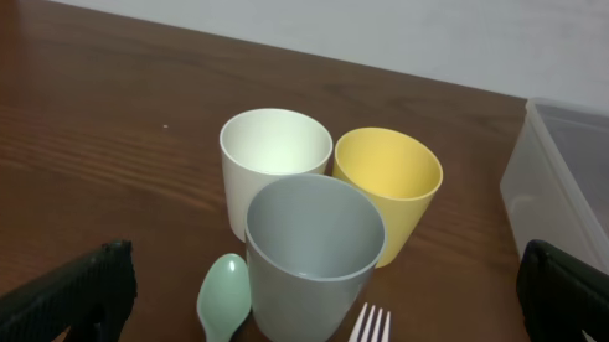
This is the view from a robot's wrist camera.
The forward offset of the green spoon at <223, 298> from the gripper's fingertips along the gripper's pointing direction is 10.8 centimeters.
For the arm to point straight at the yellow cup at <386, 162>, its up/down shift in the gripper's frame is 9.9 centimeters down.
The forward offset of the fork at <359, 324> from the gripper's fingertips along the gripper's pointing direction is 10.3 centimeters.
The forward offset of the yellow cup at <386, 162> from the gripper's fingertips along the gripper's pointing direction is 19.9 centimeters.
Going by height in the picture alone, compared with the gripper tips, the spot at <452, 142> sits higher.
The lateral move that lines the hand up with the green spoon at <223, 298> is 6.2 centimeters to the left.
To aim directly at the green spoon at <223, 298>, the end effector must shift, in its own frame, down.
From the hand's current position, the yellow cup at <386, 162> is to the right.
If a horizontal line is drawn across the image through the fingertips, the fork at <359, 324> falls below it.
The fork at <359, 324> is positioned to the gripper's right.
